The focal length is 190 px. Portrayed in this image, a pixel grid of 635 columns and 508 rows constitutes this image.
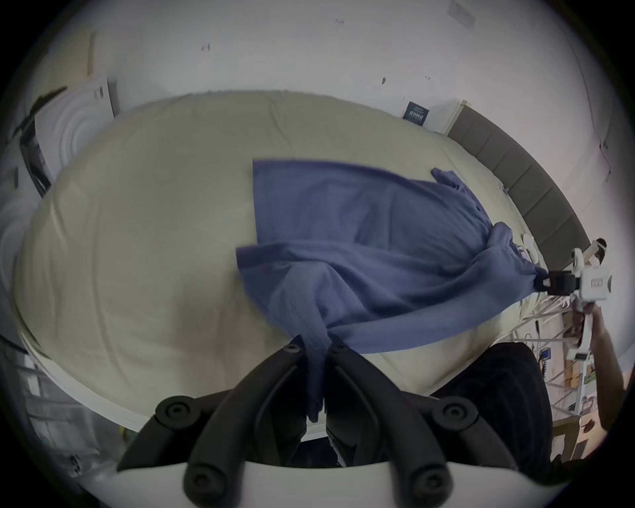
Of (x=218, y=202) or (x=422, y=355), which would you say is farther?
(x=218, y=202)

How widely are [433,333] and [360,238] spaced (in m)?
0.143

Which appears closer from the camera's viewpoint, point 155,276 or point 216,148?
point 155,276

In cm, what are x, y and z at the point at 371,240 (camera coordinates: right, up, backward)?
(6.7, 1.8, -22.9)

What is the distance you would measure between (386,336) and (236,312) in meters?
0.143

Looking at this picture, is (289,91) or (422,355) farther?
(289,91)

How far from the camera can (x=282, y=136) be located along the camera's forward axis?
1.124 feet

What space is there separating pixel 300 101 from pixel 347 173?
0.540m

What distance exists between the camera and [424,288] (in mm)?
207

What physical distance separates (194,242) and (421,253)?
289mm

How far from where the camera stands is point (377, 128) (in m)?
0.527

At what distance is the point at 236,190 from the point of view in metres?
0.233

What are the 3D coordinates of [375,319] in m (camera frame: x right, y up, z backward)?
(0.059, -0.066, -0.179)

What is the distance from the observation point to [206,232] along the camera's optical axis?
0.624 feet

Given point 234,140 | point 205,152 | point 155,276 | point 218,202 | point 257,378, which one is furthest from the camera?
point 234,140

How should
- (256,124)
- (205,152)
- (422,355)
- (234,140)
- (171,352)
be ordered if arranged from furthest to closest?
(256,124) → (234,140) → (205,152) → (422,355) → (171,352)

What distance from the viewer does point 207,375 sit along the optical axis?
0.122 metres

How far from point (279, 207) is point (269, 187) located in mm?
42

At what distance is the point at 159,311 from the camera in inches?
5.26

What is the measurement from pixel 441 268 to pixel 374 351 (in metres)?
0.157

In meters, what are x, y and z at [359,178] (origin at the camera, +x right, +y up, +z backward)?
(0.072, 0.131, -0.301)

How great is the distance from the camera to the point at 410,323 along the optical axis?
0.174 metres

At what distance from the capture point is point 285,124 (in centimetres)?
38.8
